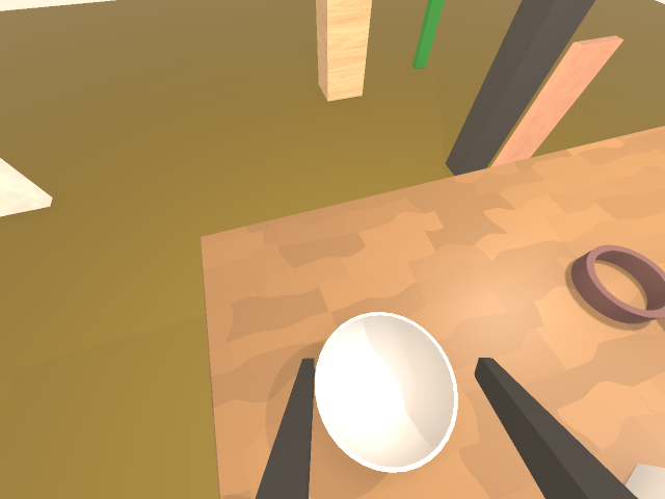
**Along the viewing direction, how far away is the bowl located at <386, 392>? (Unit: centimeters)**
approximately 26.4 cm

**Depth to the spot at pixel <562, 178>, please. (Unit: centimeters)**
approximately 42.7 cm

**Let me know the depth of the spot at pixel <243, 415>. (Unit: centimeters)**
approximately 25.6 cm

**What's the depth of the spot at pixel <399, 323> in this frame? (Unit: centimeters)**
approximately 26.7 cm

